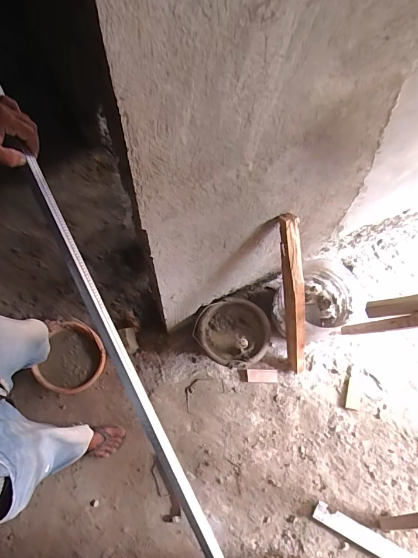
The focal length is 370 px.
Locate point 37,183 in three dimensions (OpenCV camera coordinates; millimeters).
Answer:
(-259, -139, 558)

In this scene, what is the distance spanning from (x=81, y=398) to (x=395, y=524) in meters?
1.119

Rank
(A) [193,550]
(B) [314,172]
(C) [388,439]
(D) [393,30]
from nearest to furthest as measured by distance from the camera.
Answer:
(D) [393,30]
(B) [314,172]
(A) [193,550]
(C) [388,439]

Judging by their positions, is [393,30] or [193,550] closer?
[393,30]

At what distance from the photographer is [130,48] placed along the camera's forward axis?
41.3 cm

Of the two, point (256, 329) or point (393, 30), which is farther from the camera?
point (256, 329)

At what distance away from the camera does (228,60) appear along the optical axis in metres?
0.490

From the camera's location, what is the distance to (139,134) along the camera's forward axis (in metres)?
0.521

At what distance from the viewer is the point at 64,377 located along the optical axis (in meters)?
1.167

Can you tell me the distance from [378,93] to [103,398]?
1181mm

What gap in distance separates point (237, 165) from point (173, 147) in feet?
0.474

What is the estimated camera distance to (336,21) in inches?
21.17

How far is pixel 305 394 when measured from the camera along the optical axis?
53.10 inches

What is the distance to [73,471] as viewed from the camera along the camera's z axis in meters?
1.180

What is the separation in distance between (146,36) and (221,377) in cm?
113.1

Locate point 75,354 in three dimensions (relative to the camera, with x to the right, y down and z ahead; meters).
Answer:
(-0.457, 0.263, 1.205)

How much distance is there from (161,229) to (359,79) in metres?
0.414

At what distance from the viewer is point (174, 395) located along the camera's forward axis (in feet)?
4.375

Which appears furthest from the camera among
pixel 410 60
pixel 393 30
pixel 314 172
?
pixel 314 172

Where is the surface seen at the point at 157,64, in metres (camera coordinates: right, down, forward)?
(-0.061, -0.238, 0.444)

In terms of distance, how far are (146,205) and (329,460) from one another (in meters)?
1.121

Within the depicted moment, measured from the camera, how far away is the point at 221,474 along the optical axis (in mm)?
1227

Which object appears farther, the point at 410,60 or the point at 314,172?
the point at 314,172
